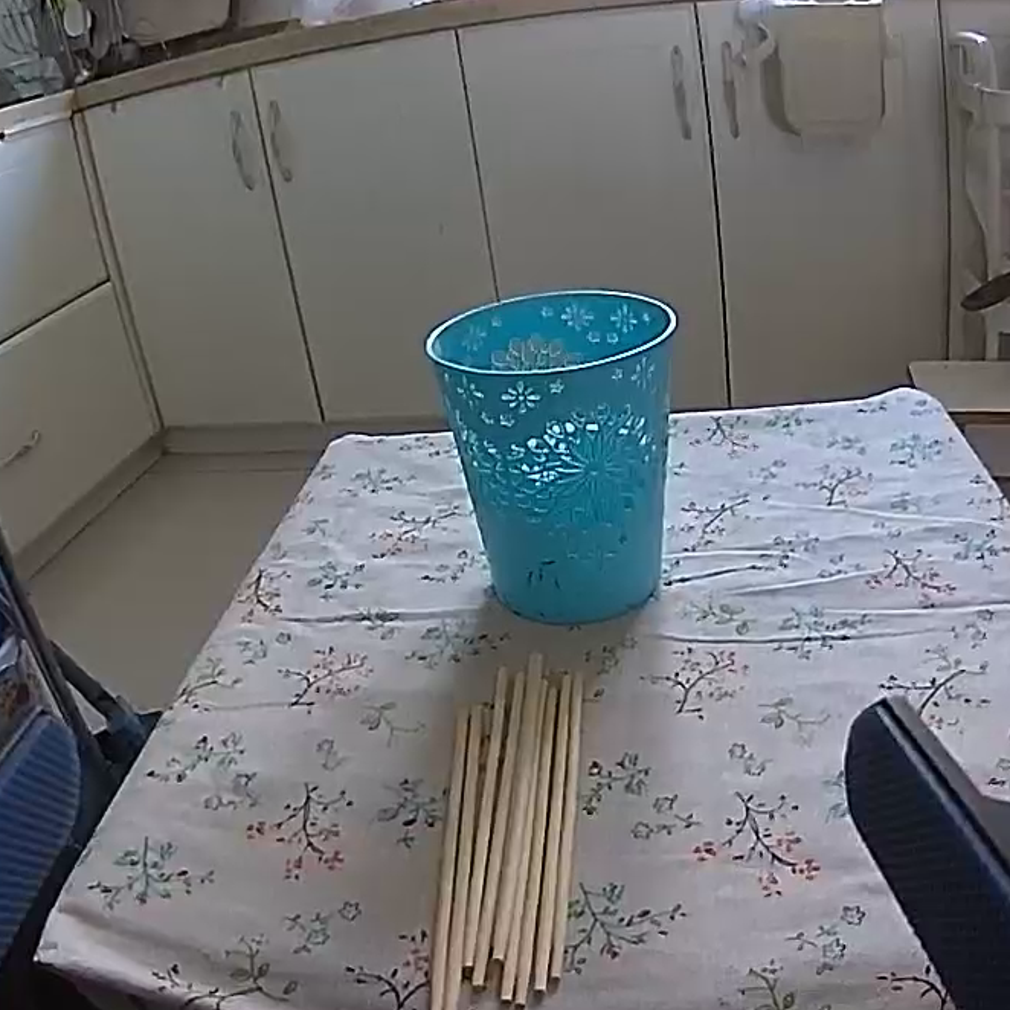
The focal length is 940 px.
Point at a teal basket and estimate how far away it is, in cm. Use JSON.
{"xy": [550, 386], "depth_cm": 44.9}
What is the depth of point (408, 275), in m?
1.567
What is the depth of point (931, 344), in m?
1.360
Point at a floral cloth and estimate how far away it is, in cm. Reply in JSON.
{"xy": [254, 888], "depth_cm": 37.0}
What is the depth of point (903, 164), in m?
1.247
